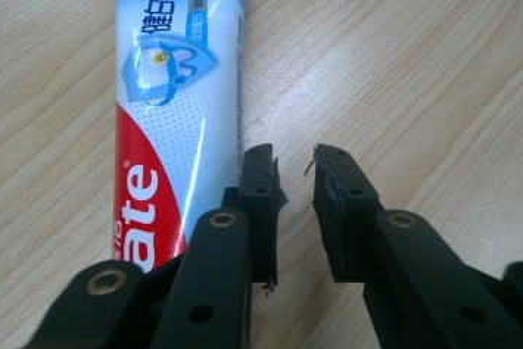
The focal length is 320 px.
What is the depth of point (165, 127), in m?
0.103
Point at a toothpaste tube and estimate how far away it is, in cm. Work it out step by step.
Location: (177, 36)
Endpoints: (117, 134), (236, 135)
Apparent size = √((236 - 117)² + (135 - 134)²) = 119 px
True size ≈ 3.9 cm
Distance from the camera = focal length · true size / apparent size = 320 · 3.9 / 119 = 10.5 cm
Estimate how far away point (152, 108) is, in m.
0.103
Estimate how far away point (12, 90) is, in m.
0.126
